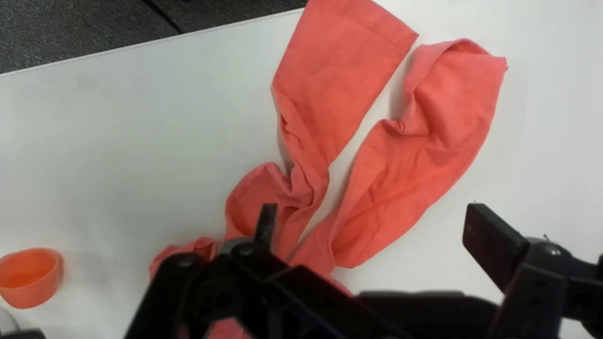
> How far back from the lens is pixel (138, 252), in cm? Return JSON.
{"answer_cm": 40.5}
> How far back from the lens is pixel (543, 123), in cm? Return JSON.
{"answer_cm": 36.7}
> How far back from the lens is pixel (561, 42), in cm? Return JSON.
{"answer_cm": 34.2}
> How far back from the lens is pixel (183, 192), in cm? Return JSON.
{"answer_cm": 38.3}
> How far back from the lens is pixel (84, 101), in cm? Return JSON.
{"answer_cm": 34.8}
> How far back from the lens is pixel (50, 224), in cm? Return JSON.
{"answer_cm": 38.9}
